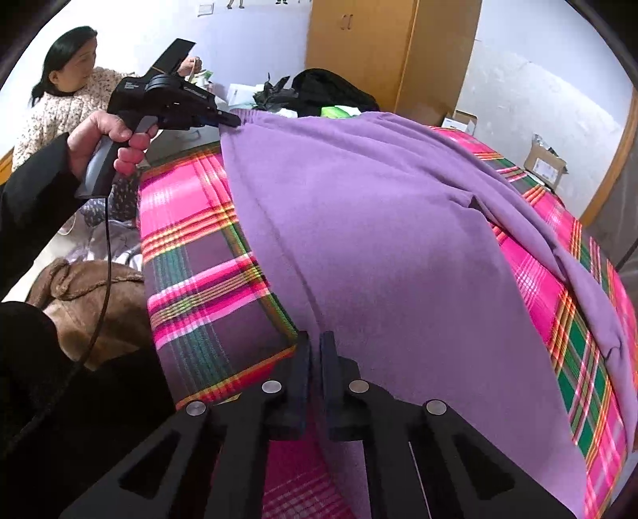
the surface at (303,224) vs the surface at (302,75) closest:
surface at (303,224)
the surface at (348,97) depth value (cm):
77
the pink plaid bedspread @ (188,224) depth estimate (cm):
19
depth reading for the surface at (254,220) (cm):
18
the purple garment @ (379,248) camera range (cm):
17
